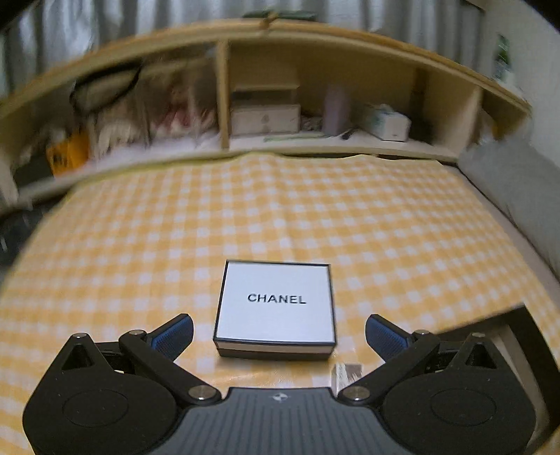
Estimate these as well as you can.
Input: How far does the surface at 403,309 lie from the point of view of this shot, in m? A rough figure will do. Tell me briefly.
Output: Along the camera's viewing axis, the surface at 403,309 is 0.31 metres out.
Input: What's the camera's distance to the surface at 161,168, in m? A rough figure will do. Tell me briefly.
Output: The camera sees the surface at 161,168 at a depth of 0.50 metres.
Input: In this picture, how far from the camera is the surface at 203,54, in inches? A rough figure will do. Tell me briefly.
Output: From where the picture was taken, the surface at 203,54 is about 17 inches away.
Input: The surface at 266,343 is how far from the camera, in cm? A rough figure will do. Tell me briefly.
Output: The surface at 266,343 sits 22 centimetres from the camera.
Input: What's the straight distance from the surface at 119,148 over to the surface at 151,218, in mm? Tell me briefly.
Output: Measured in 3D, the distance from the surface at 119,148 to the surface at 151,218 is 320 millimetres.
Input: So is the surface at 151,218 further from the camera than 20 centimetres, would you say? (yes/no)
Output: yes
